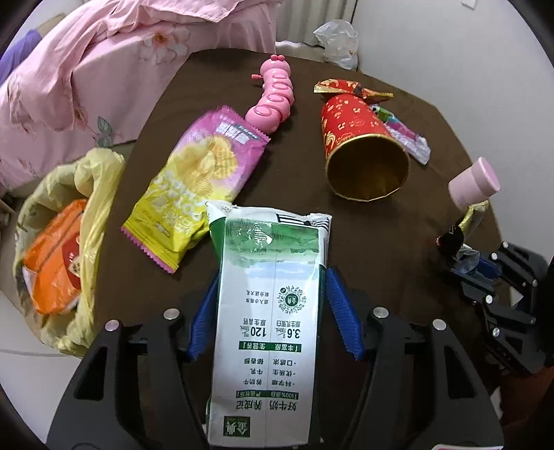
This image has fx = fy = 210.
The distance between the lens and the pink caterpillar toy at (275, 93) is 185 mm.
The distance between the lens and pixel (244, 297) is 93 mm.
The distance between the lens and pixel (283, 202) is 159 mm.
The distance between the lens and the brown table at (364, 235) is 158 mm.
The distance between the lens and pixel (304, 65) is 271 mm.
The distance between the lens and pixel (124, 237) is 128 mm.
